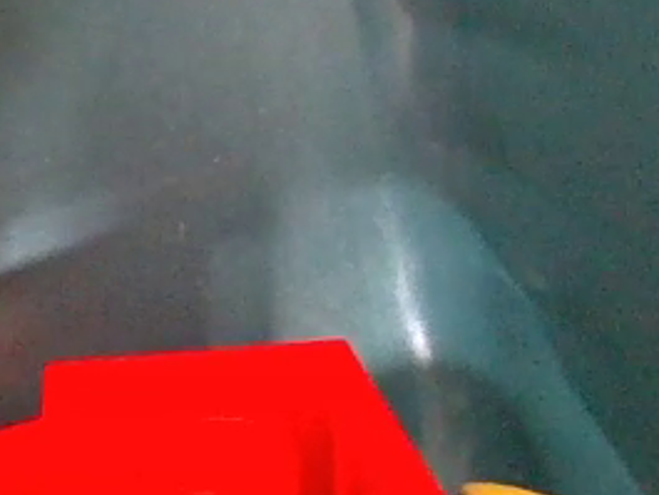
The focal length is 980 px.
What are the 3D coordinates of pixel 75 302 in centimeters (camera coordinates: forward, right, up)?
(12.0, -3.2, -0.7)

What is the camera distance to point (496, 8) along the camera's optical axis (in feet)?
0.324

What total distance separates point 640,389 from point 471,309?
1.28 inches

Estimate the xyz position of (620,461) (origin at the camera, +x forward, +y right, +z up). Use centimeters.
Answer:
(10.3, 2.9, -2.1)

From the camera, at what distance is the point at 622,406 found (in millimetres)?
99

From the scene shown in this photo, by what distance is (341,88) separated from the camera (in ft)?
0.388

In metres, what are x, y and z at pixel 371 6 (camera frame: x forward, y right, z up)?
(0.114, 0.005, 0.029)

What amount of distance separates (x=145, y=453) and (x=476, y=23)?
0.056m

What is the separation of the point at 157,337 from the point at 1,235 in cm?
2.4

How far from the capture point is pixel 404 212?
0.124 m

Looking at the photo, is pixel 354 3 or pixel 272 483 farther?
pixel 354 3

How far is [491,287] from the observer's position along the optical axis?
0.393 ft

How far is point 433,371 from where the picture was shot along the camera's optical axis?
13.3 centimetres

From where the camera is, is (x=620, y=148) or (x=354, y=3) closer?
(x=620, y=148)

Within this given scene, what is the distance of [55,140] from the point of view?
11.3 centimetres

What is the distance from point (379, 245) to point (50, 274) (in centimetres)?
4.2

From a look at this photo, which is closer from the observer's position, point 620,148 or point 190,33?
point 620,148

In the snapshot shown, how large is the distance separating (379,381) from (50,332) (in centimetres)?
4.3

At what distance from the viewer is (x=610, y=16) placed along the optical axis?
0.081 metres

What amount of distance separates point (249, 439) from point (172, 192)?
0.040 meters

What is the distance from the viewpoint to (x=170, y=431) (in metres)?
0.087
